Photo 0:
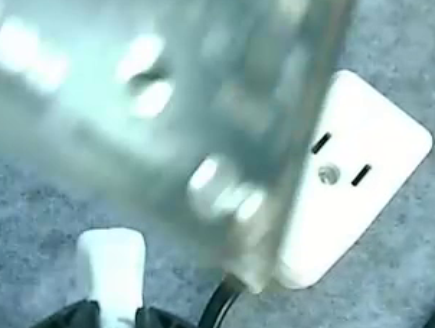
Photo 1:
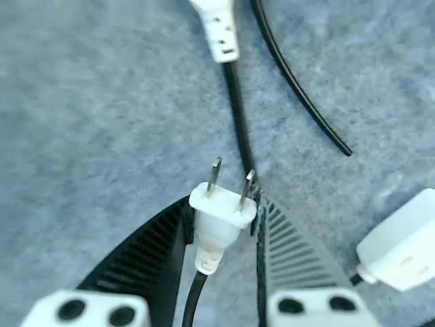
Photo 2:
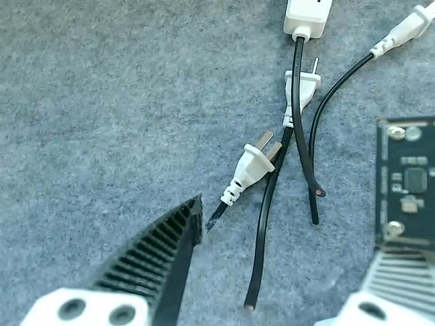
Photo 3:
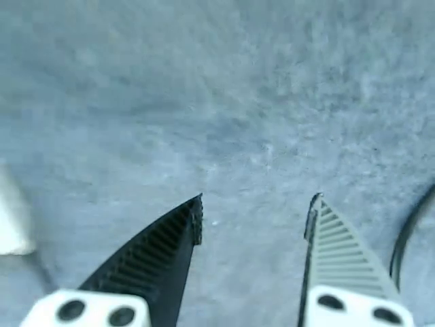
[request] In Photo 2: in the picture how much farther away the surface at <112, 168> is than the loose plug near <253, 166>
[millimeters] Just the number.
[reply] 33
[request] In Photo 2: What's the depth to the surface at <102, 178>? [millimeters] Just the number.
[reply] 245
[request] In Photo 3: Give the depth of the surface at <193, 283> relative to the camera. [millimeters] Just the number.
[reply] 188
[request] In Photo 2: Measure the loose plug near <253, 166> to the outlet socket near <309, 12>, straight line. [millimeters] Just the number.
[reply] 135
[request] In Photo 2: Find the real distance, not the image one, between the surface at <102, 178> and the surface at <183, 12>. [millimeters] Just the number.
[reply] 168
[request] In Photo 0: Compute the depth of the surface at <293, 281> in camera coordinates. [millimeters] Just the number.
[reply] 154
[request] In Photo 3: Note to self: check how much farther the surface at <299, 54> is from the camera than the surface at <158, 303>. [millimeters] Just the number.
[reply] 61
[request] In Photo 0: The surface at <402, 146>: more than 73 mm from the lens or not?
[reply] Yes
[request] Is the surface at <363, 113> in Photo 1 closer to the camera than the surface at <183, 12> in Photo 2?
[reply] Yes
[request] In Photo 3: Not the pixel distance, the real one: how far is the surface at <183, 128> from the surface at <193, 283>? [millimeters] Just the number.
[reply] 95
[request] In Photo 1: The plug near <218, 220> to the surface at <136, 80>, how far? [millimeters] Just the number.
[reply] 69
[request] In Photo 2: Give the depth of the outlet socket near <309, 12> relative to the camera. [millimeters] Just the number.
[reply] 245
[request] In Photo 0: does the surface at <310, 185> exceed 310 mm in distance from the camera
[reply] No
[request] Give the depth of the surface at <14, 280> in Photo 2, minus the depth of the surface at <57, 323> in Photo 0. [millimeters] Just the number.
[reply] 112
